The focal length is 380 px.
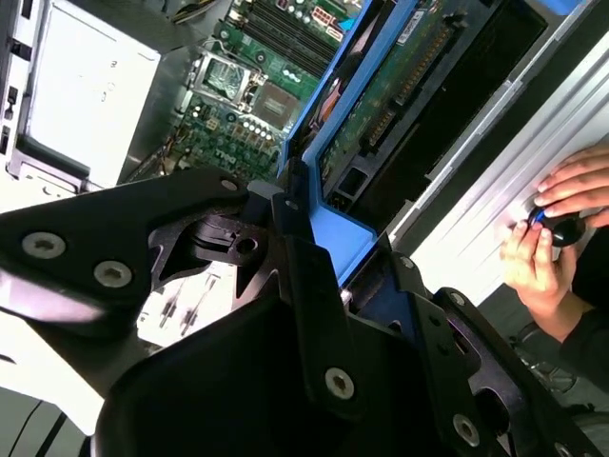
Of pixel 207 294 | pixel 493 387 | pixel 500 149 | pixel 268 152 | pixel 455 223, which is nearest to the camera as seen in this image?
pixel 493 387

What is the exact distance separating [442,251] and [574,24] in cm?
34.6

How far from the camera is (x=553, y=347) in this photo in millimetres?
742

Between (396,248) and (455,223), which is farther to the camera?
(455,223)

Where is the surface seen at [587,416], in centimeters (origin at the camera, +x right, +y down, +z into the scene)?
(120.1, 80.2, 157.5)

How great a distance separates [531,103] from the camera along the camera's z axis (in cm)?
27.2

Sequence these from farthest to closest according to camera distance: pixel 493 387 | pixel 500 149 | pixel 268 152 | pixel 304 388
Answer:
pixel 268 152 > pixel 500 149 > pixel 493 387 > pixel 304 388

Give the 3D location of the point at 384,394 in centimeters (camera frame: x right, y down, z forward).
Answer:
(1.6, 3.4, 7.5)

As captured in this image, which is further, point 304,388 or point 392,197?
point 392,197

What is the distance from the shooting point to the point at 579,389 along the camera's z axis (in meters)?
1.673

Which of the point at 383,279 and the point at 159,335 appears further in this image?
the point at 159,335

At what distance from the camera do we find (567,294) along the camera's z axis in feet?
1.952

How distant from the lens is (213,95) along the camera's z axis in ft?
1.359

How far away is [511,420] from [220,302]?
548 millimetres

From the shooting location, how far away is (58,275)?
62mm

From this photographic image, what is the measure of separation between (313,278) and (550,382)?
210.4cm

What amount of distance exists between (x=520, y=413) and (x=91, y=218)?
0.349 feet

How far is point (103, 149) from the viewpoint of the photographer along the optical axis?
310 mm

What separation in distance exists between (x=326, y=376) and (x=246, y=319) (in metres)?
0.021

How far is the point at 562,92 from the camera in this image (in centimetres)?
43.5

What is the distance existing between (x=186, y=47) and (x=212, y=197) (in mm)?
282

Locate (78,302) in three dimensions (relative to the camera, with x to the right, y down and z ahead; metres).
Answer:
(-0.037, 0.013, 0.062)

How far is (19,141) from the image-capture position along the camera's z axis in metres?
0.300
